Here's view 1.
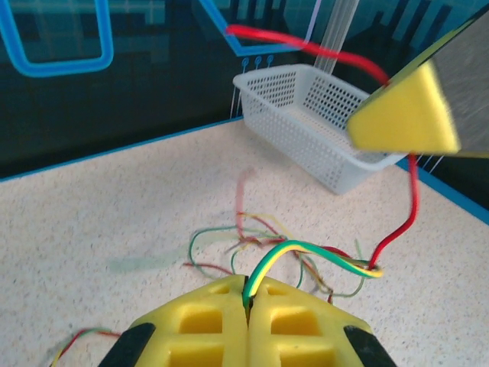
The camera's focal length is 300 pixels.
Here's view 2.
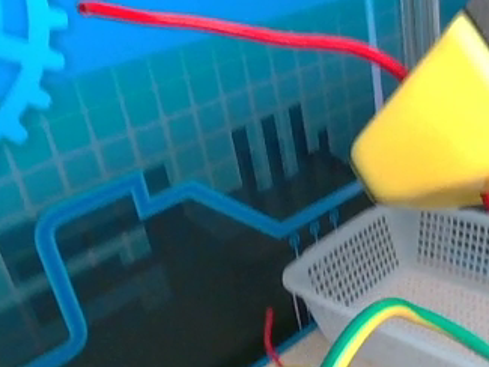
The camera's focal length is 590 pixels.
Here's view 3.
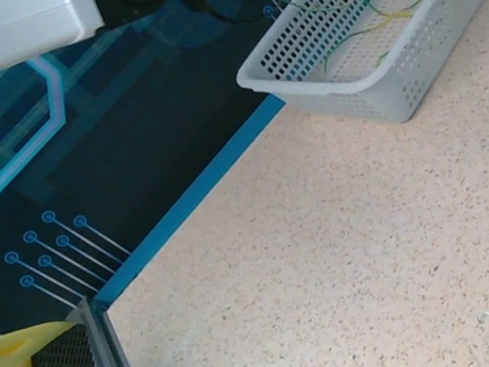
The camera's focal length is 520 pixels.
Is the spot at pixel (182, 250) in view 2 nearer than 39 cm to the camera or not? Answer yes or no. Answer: No
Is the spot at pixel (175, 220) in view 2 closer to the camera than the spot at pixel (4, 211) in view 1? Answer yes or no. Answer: No
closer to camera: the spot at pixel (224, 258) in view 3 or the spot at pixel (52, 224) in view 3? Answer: spot at pixel (224, 258) in view 3
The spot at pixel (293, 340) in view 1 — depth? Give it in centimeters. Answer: 6.0
